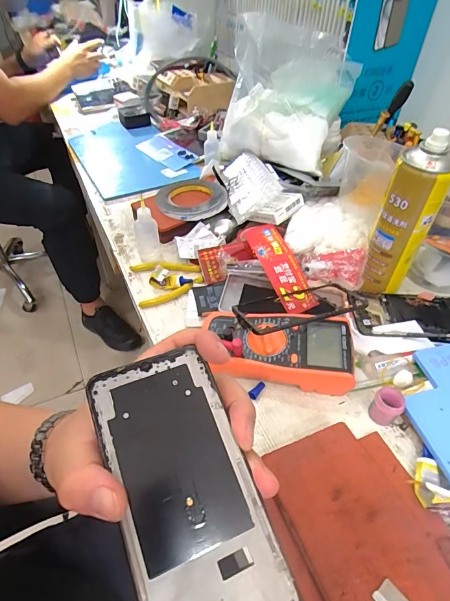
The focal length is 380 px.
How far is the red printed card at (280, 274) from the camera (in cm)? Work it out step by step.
Edge pixels: (256, 226), (305, 312)
Actual size: about 14.1 cm
Apparent size = sqrt((305 - 256)^2 + (312 - 226)^2) = 99 px
Distance = focal length * actual size / apparent size = 380 * 14.1 / 99 = 54.1 cm
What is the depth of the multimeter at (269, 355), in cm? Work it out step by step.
Edge pixels: (202, 326), (350, 333)
Actual size: about 17.6 cm
Apparent size = sqrt((350 - 202)^2 + (333 - 326)^2) = 148 px
Distance = focal length * actual size / apparent size = 380 * 17.6 / 148 = 45.2 cm
